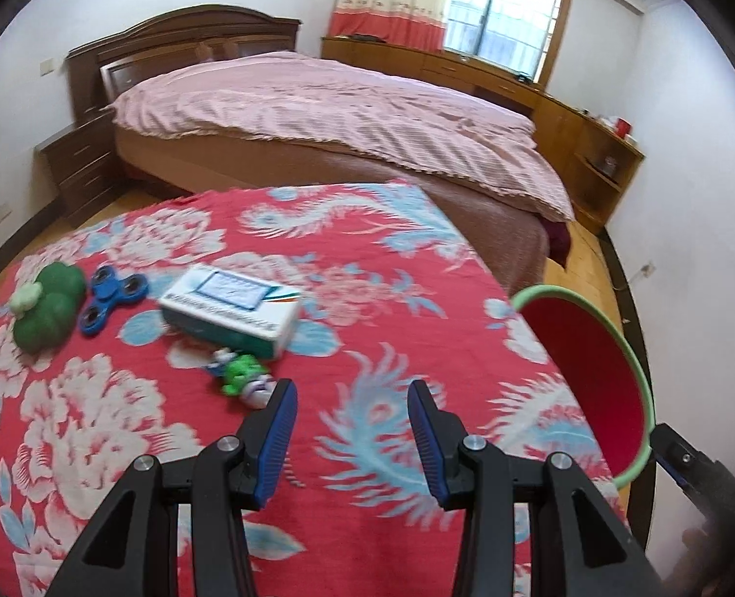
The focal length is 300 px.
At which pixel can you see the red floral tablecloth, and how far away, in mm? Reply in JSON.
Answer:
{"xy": [370, 298], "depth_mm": 225}

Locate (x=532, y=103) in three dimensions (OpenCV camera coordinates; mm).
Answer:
(1526, -1798, 1999)

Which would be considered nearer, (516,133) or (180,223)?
(180,223)

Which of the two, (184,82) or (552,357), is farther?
(184,82)

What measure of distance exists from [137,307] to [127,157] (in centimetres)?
146.2

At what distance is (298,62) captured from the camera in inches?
65.24

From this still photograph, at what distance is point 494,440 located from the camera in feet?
0.533

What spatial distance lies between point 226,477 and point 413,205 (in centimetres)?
32.5

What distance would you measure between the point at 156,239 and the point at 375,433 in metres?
0.259

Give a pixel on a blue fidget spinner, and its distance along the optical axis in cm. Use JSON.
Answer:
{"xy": [111, 298], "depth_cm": 17.3}

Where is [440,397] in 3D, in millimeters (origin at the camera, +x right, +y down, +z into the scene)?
(47, 62, 180)

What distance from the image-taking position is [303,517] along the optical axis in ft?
0.392

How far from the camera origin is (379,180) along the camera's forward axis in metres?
0.671

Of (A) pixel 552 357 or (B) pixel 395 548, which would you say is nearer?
(B) pixel 395 548

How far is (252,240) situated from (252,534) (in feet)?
0.741

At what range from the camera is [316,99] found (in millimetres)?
928

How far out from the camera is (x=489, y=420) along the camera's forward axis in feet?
0.564

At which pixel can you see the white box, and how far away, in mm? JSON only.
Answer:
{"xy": [232, 306], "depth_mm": 169}

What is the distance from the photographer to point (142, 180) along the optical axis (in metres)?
1.117

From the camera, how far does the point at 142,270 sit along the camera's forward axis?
8.09 inches

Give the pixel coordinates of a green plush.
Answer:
(47,308)
